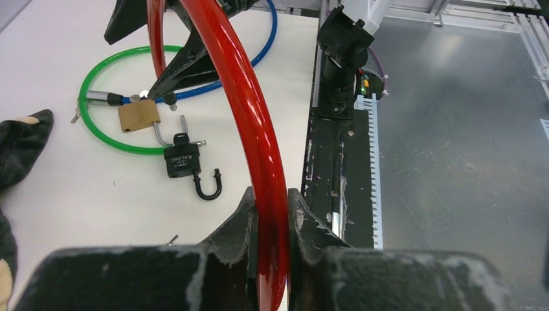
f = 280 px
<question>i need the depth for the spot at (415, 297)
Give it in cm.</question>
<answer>3.1 centimeters</answer>
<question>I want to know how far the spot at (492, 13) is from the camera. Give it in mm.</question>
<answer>739 millimeters</answer>
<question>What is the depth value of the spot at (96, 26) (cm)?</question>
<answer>64.2 centimeters</answer>
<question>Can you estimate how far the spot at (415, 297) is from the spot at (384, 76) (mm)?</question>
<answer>631 millimeters</answer>
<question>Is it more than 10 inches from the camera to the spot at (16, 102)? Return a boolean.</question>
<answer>True</answer>
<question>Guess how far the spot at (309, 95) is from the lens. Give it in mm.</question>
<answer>572 millimeters</answer>
